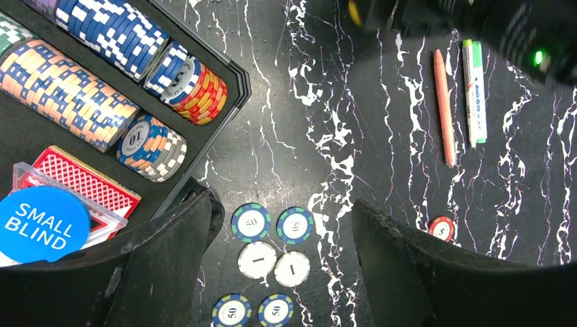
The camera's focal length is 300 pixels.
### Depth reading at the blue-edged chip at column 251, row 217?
29.4 cm

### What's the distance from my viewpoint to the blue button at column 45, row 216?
17.5 cm

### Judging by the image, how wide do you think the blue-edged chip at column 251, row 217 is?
3.9 cm

